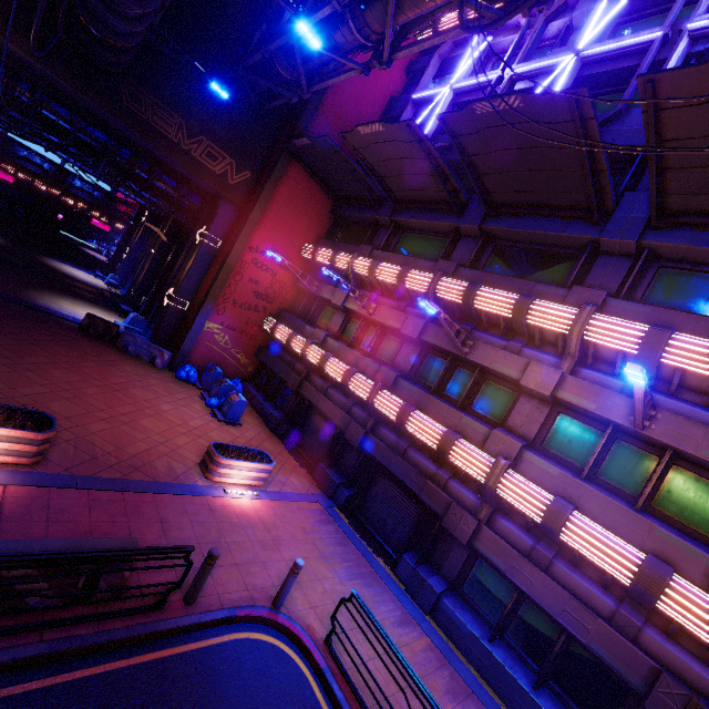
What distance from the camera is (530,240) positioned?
1212 cm

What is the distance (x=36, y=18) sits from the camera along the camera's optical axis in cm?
970

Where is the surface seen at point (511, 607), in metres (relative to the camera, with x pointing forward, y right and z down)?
(8.89, 3.93, 6.35)

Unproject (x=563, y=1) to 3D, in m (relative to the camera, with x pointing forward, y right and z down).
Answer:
(13.69, 8.06, -13.62)

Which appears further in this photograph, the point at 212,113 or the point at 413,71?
the point at 413,71

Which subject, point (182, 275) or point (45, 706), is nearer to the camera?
point (45, 706)

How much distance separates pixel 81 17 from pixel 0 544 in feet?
48.6

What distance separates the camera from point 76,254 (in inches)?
1485

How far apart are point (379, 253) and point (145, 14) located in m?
10.8

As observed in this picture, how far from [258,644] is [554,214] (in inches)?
536

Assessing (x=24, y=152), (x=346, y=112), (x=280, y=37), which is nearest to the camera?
(x=280, y=37)

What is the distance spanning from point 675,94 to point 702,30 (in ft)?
21.1

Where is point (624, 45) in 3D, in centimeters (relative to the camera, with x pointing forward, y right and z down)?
(1123, 855, -978)

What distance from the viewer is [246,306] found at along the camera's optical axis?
19406mm

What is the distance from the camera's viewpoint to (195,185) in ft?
65.8

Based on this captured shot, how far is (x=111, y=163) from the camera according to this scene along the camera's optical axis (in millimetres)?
19172

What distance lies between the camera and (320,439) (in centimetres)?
1580

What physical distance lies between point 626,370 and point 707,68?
5239 millimetres

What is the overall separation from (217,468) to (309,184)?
603 inches

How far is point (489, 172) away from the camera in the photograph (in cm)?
1150

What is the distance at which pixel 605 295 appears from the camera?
9.53 metres

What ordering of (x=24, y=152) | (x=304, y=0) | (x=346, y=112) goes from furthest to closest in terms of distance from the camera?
(x=24, y=152)
(x=346, y=112)
(x=304, y=0)

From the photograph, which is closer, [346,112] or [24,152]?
[346,112]
